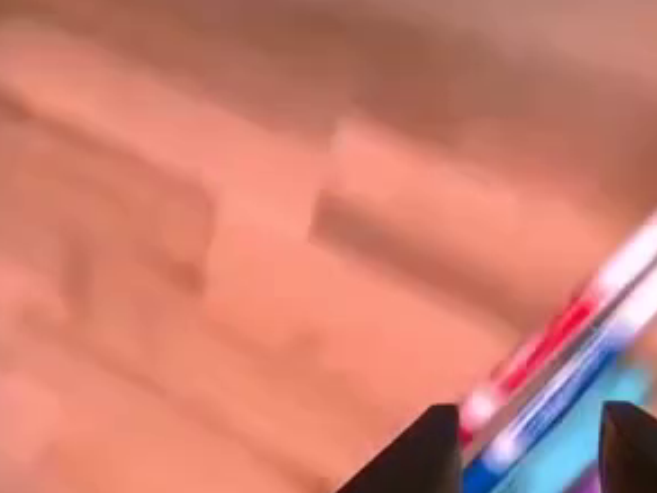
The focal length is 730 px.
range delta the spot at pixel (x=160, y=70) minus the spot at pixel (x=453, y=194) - 55 mm.
